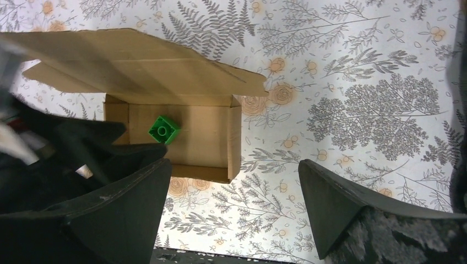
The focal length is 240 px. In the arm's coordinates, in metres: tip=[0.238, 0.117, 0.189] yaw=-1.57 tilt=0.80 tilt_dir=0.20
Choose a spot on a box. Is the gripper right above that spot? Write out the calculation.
Box: pixel (158, 79)
Where the gripper would land: (264, 134)
Offset right in the picture ~ -0.099 m
Offset up in the picture ~ 0.067 m
Picture right, in the arm's axes = (cos(yaw), sin(yaw)) = (cos(-1.57), sin(-1.57)) = (0.001, -1.000)
Picture up, in the arm's axes = (-sin(yaw), cos(yaw)) = (1.000, 0.001)
Move = offset right * picture right + offset up * picture up = -0.099 * (0.001, -1.000) + 0.067 * (1.000, 0.001) = (0.067, 0.099) m
Target = tip + move = (0.238, 0.117) + (0.067, 0.099) = (0.305, 0.216) m
Length of the move = sqrt(0.067**2 + 0.099**2) = 0.120 m
Lined up (within 0.02 m)? 0.120 >= 0.02, so no
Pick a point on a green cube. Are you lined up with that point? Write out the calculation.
Green cube: pixel (164, 130)
Where the gripper would land: (264, 134)
Offset right in the picture ~ -0.142 m
Offset up in the picture ~ 0.006 m
Picture right, in the arm's axes = (cos(yaw), sin(yaw)) = (cos(-1.57), sin(-1.57)) = (0.001, -1.000)
Picture up, in the arm's axes = (-sin(yaw), cos(yaw)) = (1.000, 0.001)
Move = offset right * picture right + offset up * picture up = -0.142 * (0.001, -1.000) + 0.006 * (1.000, 0.001) = (0.006, 0.142) m
Target = tip + move = (0.238, 0.117) + (0.006, 0.142) = (0.244, 0.259) m
Length of the move = sqrt(0.006**2 + 0.142**2) = 0.142 m
Lined up (within 0.02 m)? 0.142 >= 0.02, so no
